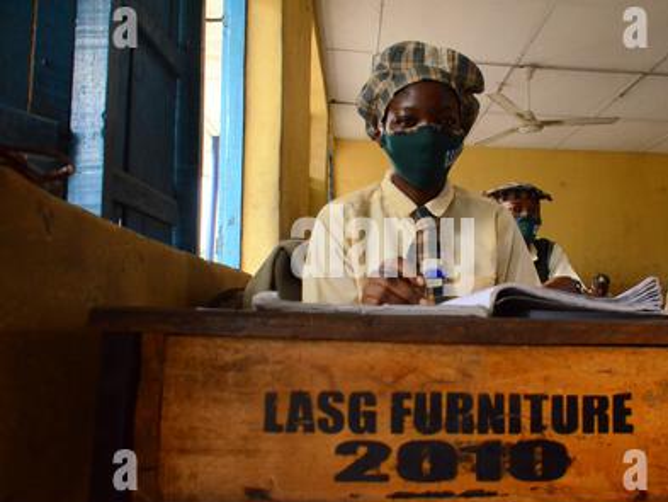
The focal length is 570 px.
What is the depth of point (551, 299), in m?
0.633
